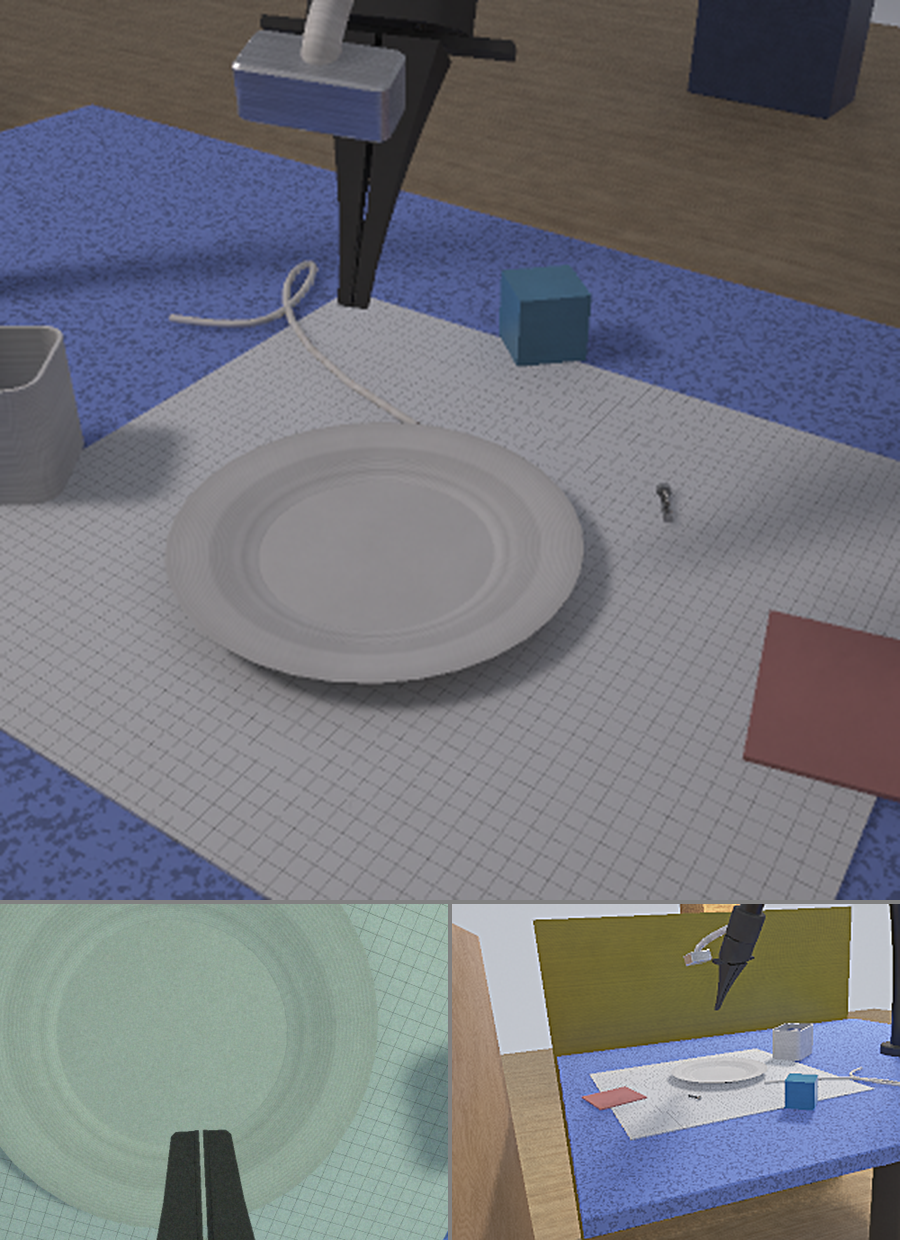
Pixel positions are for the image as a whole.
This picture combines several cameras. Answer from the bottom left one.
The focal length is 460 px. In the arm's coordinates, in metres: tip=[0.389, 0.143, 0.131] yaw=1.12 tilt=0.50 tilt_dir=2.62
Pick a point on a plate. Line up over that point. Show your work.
Plate: pixel (165, 1019)
Where the gripper would land: (186, 1030)
Gap right in the image: about -0.011 m
Gap up in the image: about 0.006 m
Image right, in the arm's axes = (cos(yaw), sin(yaw)) = (cos(1.12), sin(1.12)) = (0.436, 0.900)
Image up, in the arm's axes = (-sin(yaw), cos(yaw)) = (-0.900, 0.436)
Move = gap right * image right + gap up * image up = -0.011 * (0.436, 0.900) + 0.006 * (-0.900, 0.436) = (-0.010, -0.007) m
New position = tip + move = (0.389, 0.143) + (-0.010, -0.007) = (0.379, 0.136) m
Length of the move = sqrt((-0.010)^2 + (-0.007)^2) = 0.012 m
Lined up to begin with (within 0.02 m)? 0.012 < 0.02, so yes
